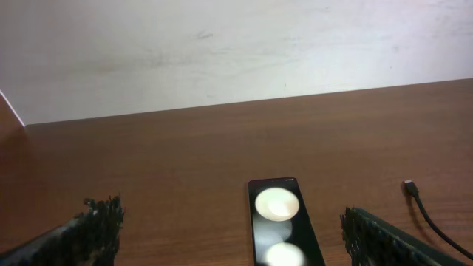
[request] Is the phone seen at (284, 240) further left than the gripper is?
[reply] No
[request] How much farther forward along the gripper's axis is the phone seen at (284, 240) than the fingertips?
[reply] 11.7 cm
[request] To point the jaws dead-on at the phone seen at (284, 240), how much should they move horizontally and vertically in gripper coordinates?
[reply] 5.4 cm to the right; 15.3 cm down
